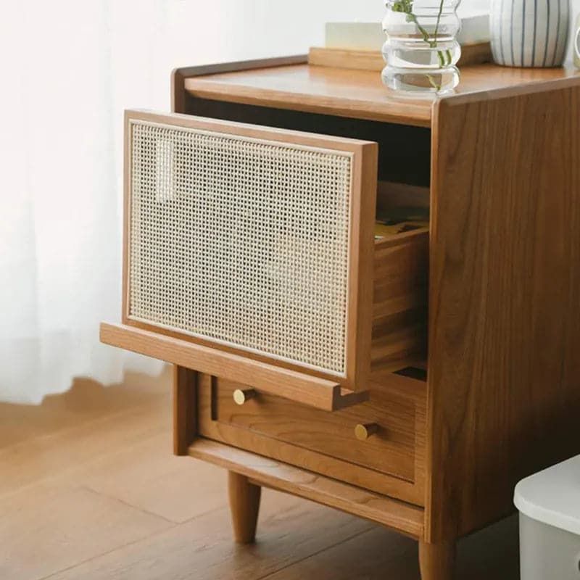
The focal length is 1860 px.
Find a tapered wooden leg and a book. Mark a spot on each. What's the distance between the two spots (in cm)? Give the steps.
Tapered wooden leg: pixel (243, 507), depth ≈ 231.0 cm
Book: pixel (377, 34), depth ≈ 220.3 cm
Gap in the image plane ≈ 59.6 cm
Depth gap = 231.0 − 220.3 = 10.7 cm
Straight-line distance = √(gap in the image plane² + depth gap²) = √(59.6² + 10.7²) = 60.6 cm
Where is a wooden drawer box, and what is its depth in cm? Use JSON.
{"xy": [268, 251], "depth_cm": 193.4}
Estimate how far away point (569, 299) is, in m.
2.106
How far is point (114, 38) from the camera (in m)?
2.791
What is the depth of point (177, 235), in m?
2.015
